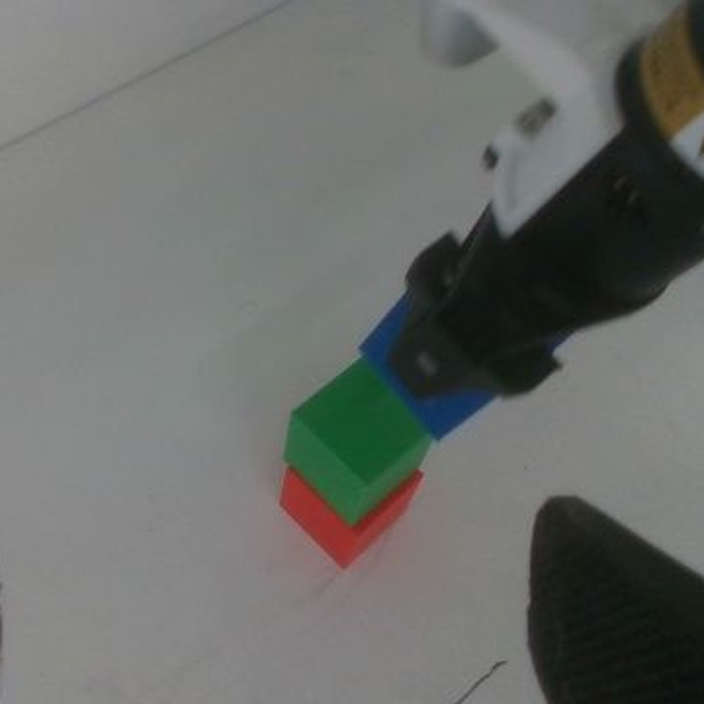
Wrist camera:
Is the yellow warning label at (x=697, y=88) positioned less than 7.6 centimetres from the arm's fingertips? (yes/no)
No
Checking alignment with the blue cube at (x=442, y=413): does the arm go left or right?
I'd say right.
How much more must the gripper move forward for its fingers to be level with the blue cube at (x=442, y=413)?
Approx. 7.9 inches.
